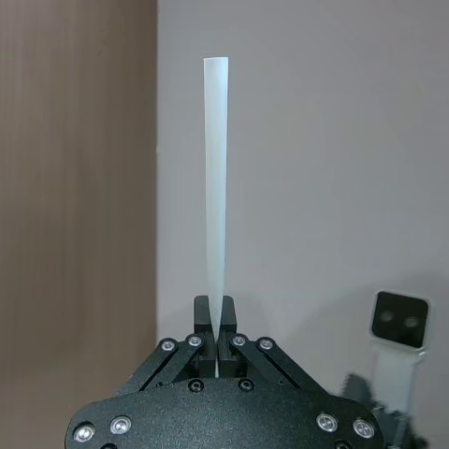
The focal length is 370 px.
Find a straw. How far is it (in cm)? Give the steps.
Position in the image: (217, 187)
Edge pixels: (216, 57), (216, 343)
Size in pixels = 343 - 57 = 286 px
True size ≈ 11.7 cm
Distance = focal length · true size / size in pixels = 370 · 11.7 / 286 = 15.1 cm
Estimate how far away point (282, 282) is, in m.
0.654
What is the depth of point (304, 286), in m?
0.628
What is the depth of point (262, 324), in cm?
67.8
